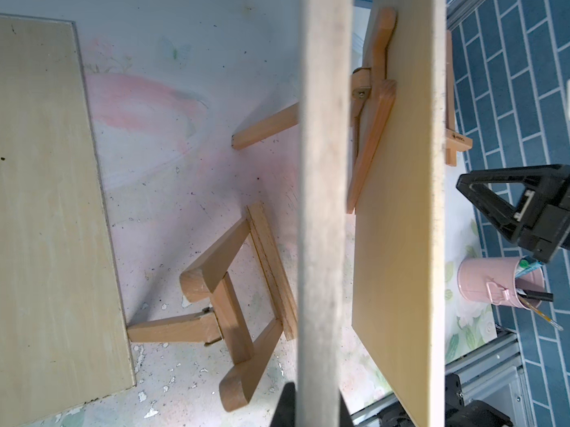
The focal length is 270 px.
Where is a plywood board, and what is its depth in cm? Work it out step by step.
Position in the image: (30, 346)
Endpoints: (30, 19), (30, 421)
Size in the image = 421 − 19 = 402 px
Physical size ≈ 45.0 cm
Depth = focal length × physical size ÷ size in the image = 270 × 45.0 ÷ 402 = 30.2 cm
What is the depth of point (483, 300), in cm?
57.2
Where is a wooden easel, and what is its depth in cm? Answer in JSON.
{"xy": [220, 321], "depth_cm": 19.9}
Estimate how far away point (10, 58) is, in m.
0.330
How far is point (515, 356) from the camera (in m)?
0.661
